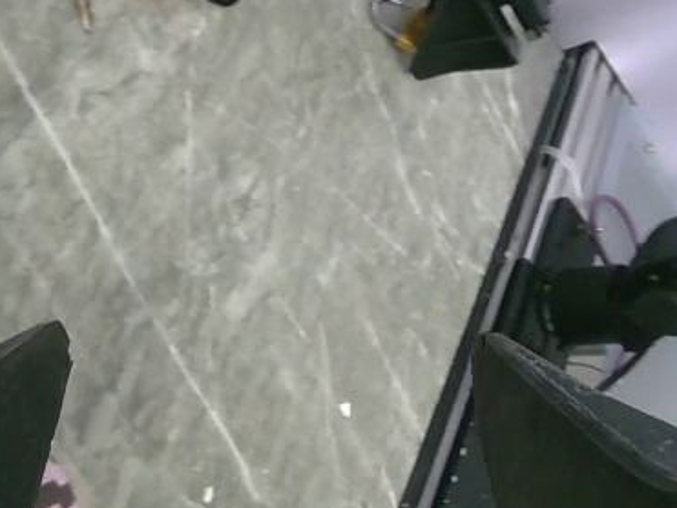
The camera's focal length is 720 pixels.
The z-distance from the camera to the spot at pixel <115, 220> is 34.7 cm.
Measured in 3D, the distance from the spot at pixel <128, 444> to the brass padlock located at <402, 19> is 35.3 cm.
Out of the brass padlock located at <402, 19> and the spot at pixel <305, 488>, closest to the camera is the spot at pixel <305, 488>.
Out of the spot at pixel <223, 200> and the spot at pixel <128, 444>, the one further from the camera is the spot at pixel <223, 200>.
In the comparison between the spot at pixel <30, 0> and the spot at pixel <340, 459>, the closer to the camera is the spot at pixel <30, 0>.
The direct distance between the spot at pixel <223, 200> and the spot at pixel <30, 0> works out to 13.8 cm.
